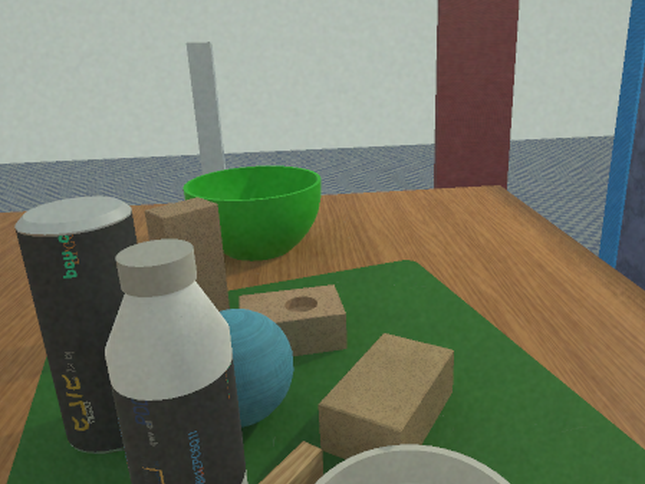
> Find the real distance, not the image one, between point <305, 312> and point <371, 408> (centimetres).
~11.8 centimetres
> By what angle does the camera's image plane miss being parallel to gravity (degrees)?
~21 degrees
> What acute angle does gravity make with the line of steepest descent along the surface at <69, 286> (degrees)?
~0 degrees
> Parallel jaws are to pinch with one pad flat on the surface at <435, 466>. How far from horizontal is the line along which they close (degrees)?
~3 degrees
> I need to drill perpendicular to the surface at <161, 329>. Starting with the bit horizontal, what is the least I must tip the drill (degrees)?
~26 degrees
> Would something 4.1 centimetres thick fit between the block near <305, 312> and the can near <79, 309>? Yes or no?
Yes
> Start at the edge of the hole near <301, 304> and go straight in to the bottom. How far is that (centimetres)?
~0.8 centimetres
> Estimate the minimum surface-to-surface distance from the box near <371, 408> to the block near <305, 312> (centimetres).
~4.0 centimetres
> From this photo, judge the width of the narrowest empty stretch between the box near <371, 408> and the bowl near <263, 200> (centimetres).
~19.7 centimetres
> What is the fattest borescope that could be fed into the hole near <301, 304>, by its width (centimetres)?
~2.4 centimetres
